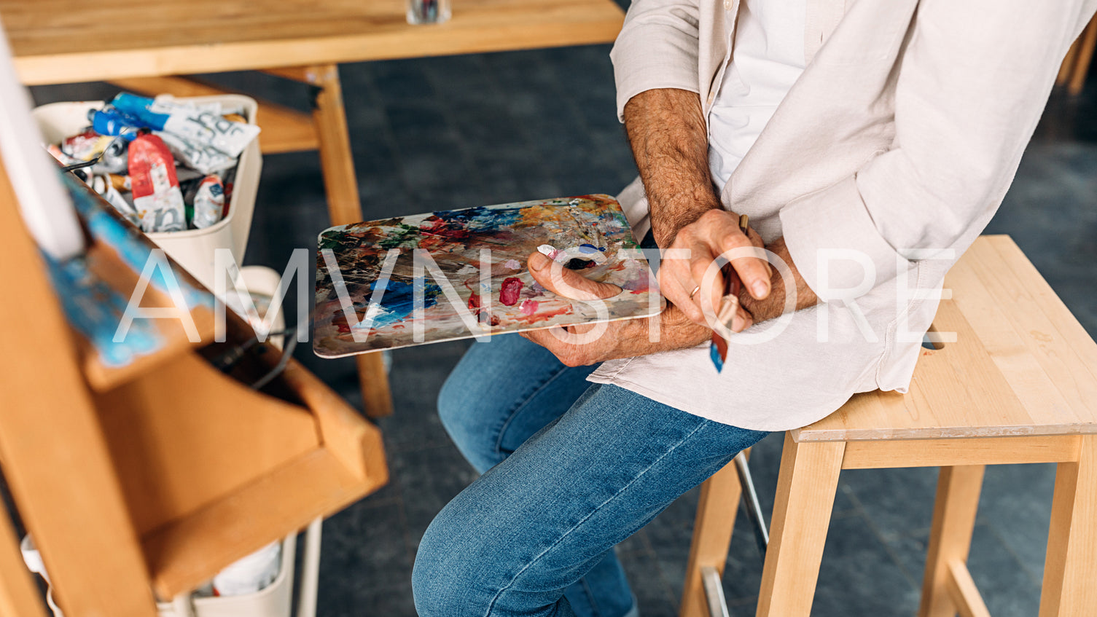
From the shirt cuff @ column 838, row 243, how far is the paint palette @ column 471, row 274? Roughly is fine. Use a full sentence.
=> The vector from the shirt cuff @ column 838, row 243 to the paint palette @ column 471, row 274 has a length of 39 centimeters.
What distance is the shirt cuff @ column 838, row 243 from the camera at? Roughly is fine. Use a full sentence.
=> The shirt cuff @ column 838, row 243 lies at roughly 120 centimeters from the camera.
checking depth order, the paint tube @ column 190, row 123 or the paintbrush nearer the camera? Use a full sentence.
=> Of the paint tube @ column 190, row 123 and the paintbrush, the camera is closer to the paintbrush.
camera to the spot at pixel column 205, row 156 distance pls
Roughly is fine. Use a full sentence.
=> The depth of the spot at pixel column 205, row 156 is 155 centimeters.
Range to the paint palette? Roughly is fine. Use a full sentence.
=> From the lens, the paint palette is about 120 centimeters away.
